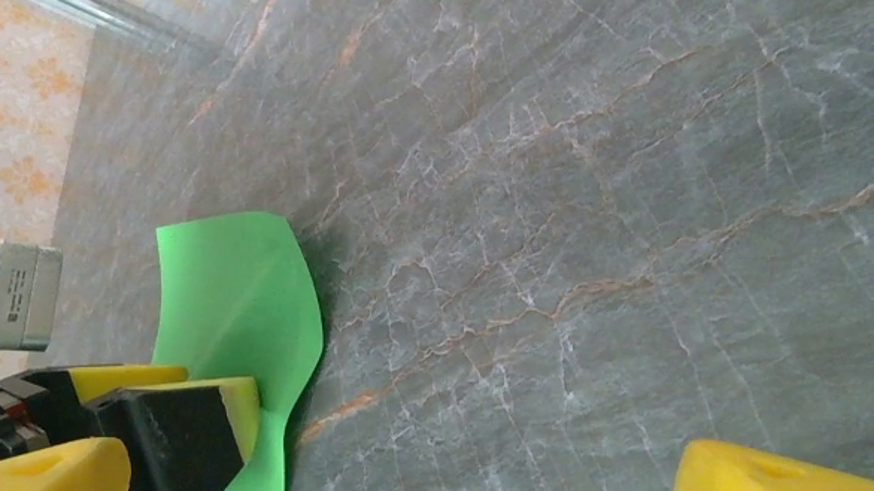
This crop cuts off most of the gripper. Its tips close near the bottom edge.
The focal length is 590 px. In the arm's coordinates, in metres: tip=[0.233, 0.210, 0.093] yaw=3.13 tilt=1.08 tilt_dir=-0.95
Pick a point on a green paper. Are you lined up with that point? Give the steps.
Green paper: at (239, 299)
Going straight down, the gripper lands at: (643, 461)
Gap right in the image ≈ -0.208 m
Gap up in the image ≈ 0.080 m
Image right, in the arm's axes = (cos(yaw), sin(yaw)) = (cos(3.13), sin(3.13)) = (-1.000, 0.012)
Image up, in the arm's axes = (-sin(yaw), cos(yaw)) = (-0.012, -1.000)
Move = gap right · image right + gap up · image up = -0.208 · (-1.000, 0.012) + 0.080 · (-0.012, -1.000) = (0.207, -0.082) m
Target = tip + move = (0.233, 0.210) + (0.207, -0.082) = (0.440, 0.128) m
Length of the move = √(0.207² + (-0.082)²) = 0.223 m
Lined up (within 0.02 m)? 0.223 ≥ 0.02, so no
